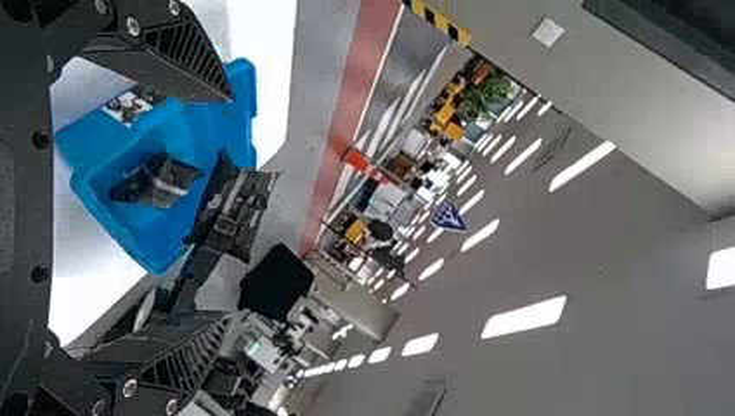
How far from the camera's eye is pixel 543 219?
181.22 inches

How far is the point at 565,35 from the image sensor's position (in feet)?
6.744

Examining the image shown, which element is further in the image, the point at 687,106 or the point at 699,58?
the point at 687,106

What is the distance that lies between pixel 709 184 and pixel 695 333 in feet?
2.879

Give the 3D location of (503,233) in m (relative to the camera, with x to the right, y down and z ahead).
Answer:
(1.973, 0.386, 5.454)

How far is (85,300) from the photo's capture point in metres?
0.597

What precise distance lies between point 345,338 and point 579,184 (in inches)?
241.39

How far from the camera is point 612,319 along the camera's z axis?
250.7 centimetres

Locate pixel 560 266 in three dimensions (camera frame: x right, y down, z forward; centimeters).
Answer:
(183.3, 56.6, 355.1)

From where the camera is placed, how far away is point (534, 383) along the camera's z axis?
2761 mm

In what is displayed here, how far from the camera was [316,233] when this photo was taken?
7.178 meters

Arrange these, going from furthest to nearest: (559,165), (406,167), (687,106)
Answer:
(406,167) > (559,165) > (687,106)

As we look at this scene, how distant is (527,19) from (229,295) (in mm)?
4344

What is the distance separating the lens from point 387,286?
857.2 cm

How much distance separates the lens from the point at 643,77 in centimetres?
198.4

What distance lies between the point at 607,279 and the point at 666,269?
483 mm

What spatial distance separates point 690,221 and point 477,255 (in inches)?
134.08

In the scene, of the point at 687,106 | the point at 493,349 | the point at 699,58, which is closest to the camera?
the point at 699,58

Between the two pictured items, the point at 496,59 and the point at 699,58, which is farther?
the point at 496,59

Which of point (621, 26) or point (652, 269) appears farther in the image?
point (652, 269)

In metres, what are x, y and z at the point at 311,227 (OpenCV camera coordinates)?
(-0.977, 0.367, 6.476)

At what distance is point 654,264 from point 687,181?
60.8 centimetres

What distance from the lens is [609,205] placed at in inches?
138.19
